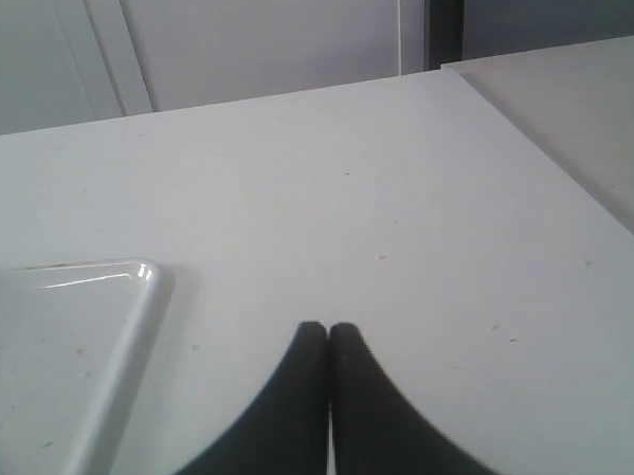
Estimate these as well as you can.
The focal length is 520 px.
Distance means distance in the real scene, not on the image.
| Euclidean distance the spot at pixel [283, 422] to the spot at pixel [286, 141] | 52.7 cm |
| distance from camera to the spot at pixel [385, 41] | 83.0 cm |
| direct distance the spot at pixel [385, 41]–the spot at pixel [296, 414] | 83.3 cm |
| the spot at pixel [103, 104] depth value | 84.5 cm |
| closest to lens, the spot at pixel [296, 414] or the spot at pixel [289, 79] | The spot at pixel [296, 414] |
